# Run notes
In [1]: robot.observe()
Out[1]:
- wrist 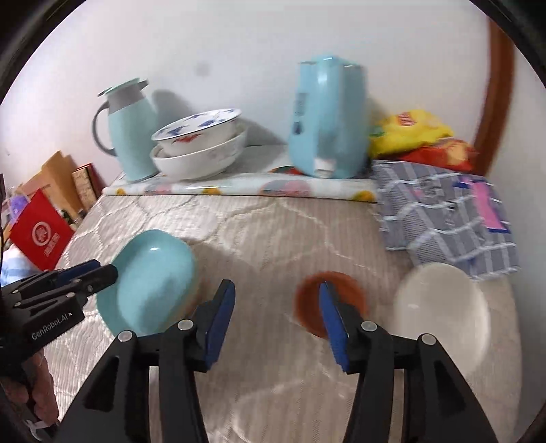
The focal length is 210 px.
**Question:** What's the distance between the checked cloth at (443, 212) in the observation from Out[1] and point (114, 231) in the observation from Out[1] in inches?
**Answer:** ~22.1 inches

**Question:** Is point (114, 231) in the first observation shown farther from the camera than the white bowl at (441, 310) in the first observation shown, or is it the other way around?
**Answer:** Point (114, 231) in the first observation shown

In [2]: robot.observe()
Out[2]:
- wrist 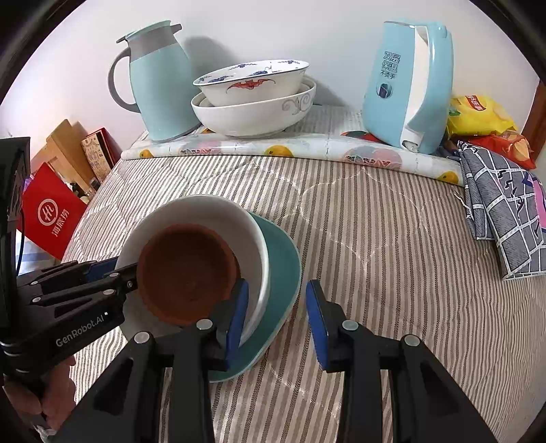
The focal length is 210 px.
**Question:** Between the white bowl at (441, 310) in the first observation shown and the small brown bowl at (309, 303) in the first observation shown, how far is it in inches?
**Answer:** ~5.9 inches

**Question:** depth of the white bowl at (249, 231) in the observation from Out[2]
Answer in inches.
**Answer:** ~5.4 inches

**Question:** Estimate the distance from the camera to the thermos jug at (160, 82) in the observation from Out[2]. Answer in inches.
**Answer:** ~9.6 inches

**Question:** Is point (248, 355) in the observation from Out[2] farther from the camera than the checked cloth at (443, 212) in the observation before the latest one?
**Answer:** No

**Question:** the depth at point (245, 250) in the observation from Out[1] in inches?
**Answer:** ~10.6 inches

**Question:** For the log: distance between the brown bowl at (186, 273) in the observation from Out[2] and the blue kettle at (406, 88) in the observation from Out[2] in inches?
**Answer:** ~12.4 inches

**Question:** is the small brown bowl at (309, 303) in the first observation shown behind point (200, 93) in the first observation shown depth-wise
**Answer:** No

